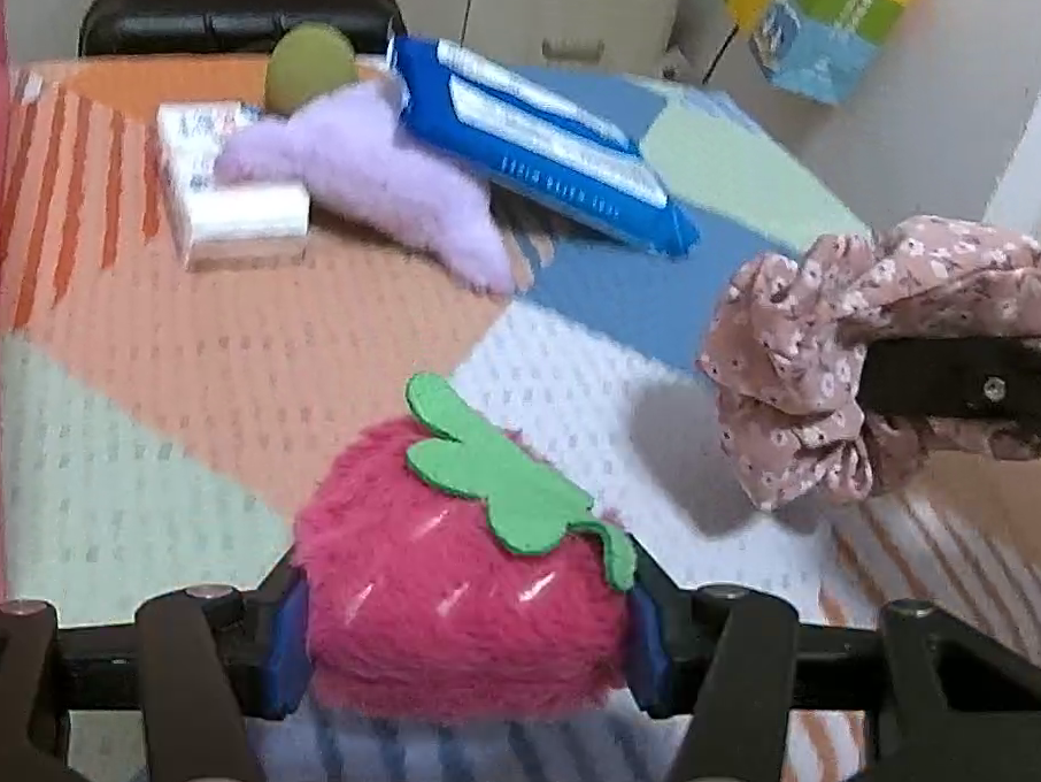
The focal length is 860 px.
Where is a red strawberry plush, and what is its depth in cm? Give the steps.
Pixel: (471, 584)
Edges: (295, 537), (633, 563)
Apparent size = sqrt((633 - 295)**2 + (563 - 537)**2) = 339 px
Physical size ~ 5.4 cm
Distance from the camera = focal length * physical size / apparent size = 860 * 5.4 / 339 = 13.7 cm
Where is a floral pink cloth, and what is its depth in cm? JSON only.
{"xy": [791, 330], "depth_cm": 17.9}
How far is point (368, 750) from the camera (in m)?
0.161
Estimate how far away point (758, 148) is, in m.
0.444
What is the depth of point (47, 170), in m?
0.302
